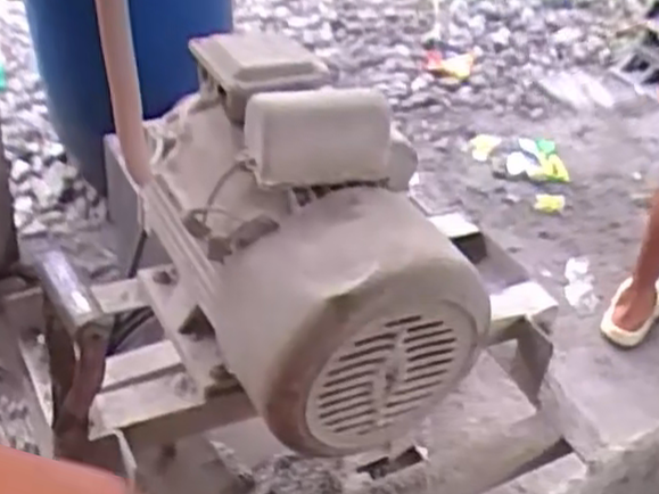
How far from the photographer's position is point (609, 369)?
205.2 centimetres

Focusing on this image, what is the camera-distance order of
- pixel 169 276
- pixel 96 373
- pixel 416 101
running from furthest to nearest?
pixel 416 101, pixel 169 276, pixel 96 373

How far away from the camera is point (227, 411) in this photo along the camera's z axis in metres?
0.959

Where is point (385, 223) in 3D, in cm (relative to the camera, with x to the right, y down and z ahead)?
(5.2, -2.2, 81.3)

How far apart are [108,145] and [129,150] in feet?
4.393

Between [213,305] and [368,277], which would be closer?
[368,277]

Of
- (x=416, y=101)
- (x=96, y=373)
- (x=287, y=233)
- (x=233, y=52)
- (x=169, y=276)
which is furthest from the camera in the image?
(x=416, y=101)

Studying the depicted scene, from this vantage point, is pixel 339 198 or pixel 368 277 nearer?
pixel 368 277

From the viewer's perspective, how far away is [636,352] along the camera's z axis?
2.056m

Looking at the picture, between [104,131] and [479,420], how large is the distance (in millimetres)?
1083

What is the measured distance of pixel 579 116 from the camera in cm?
264.4

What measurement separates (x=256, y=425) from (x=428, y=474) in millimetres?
266

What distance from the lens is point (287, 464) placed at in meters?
1.228

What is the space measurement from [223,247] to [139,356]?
1.690ft

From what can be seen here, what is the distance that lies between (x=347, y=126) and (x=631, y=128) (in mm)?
2052

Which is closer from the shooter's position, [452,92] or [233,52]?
[233,52]

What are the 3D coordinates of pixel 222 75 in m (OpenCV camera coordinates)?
(-0.117, -0.187, 0.941)

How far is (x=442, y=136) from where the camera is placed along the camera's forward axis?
2698mm

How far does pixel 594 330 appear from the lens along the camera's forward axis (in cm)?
209.9

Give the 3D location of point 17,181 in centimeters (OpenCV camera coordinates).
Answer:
(-96.8, -20.3, 267.2)

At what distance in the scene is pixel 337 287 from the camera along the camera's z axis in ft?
2.479

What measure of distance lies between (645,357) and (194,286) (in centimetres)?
143.9

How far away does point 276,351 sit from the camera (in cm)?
81.8
